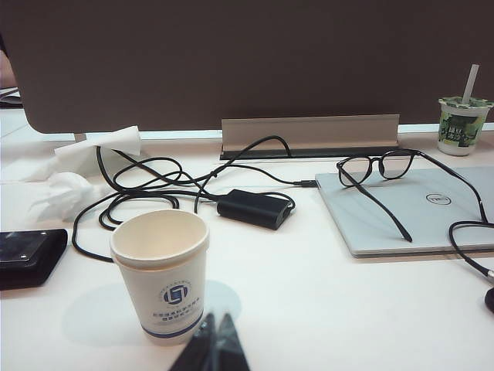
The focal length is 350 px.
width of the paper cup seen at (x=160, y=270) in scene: 0.06 m.
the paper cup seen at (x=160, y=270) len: 0.10 m.
